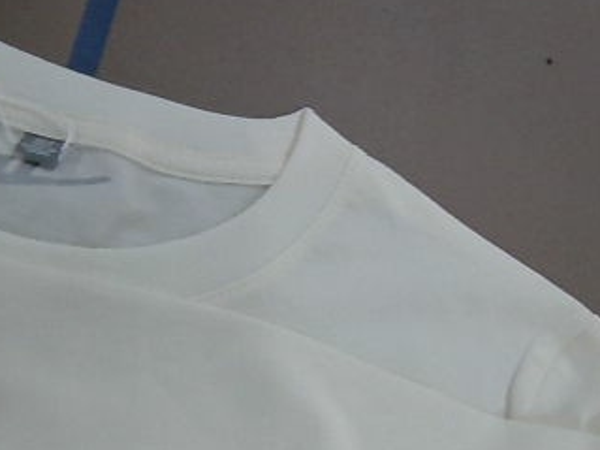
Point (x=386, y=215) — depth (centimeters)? 33.5 cm.
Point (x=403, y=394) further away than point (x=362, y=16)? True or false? False.
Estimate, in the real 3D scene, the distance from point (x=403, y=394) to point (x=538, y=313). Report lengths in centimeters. 7.1 cm.
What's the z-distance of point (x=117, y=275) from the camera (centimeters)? 29.3 cm.
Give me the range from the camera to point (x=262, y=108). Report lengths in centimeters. 33.7 cm.
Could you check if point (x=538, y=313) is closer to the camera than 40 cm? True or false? True.
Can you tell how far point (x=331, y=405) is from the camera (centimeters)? 29.8 cm.
